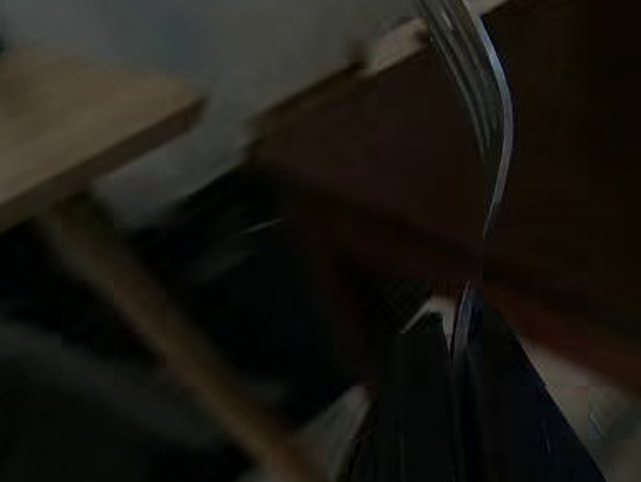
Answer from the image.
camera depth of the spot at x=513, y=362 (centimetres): 8
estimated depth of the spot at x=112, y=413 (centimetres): 103
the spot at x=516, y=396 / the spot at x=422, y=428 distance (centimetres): 1
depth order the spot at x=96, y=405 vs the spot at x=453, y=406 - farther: spot at x=96, y=405
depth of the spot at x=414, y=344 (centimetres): 9
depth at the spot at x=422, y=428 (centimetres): 7
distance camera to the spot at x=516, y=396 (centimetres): 7
